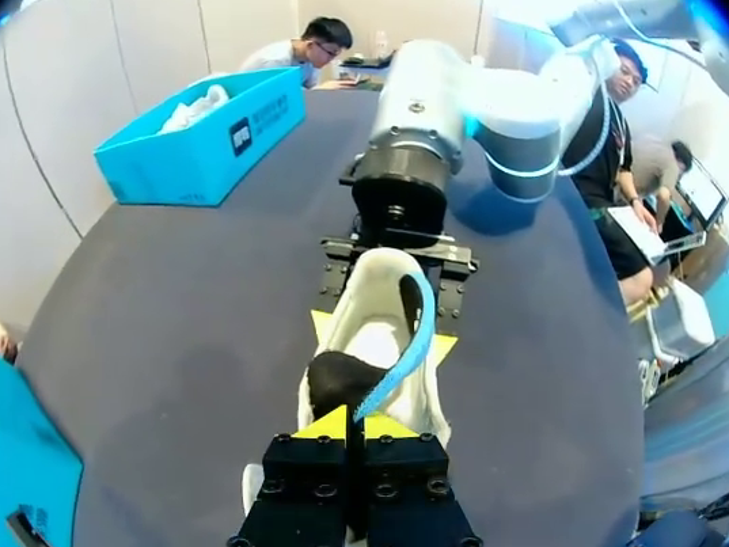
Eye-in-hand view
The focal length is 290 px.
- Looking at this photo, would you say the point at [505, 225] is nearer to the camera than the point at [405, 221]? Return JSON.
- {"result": false}
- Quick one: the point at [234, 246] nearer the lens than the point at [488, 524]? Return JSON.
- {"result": false}
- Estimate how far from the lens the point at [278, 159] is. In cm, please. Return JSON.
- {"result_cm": 48.2}
